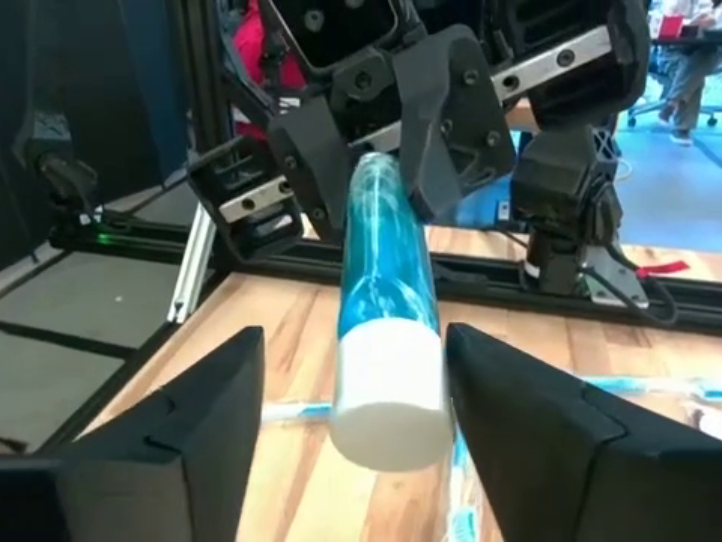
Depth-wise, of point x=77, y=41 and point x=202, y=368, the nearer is point x=202, y=368.
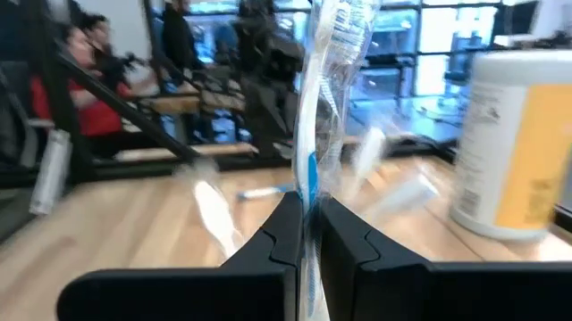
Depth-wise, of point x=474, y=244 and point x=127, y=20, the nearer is point x=474, y=244.
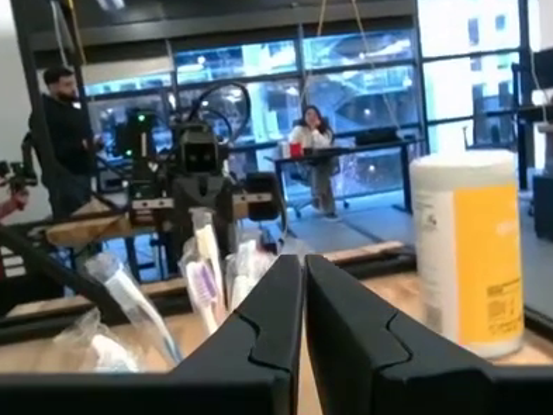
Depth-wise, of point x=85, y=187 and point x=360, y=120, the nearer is point x=85, y=187.
